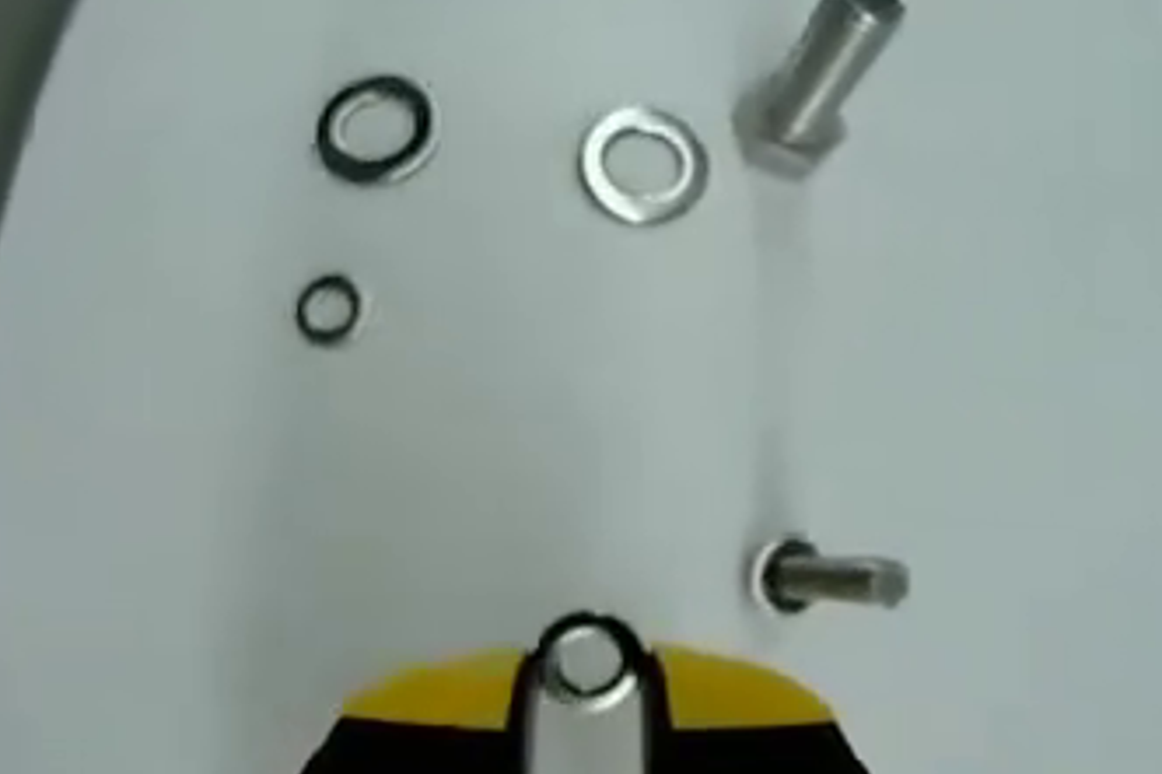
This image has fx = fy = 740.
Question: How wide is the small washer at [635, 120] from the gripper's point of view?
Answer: 3.5 centimetres

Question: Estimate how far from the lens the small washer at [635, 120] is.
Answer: 20.6 centimetres

